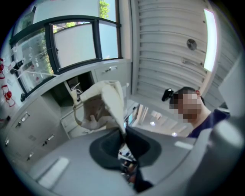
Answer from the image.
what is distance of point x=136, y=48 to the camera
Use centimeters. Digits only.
117.8
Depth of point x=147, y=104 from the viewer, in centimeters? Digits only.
177.3
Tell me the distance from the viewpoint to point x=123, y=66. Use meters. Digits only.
0.672
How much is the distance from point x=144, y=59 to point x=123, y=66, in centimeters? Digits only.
112.6
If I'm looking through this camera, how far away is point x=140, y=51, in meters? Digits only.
1.295
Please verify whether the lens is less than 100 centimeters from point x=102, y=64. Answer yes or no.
yes
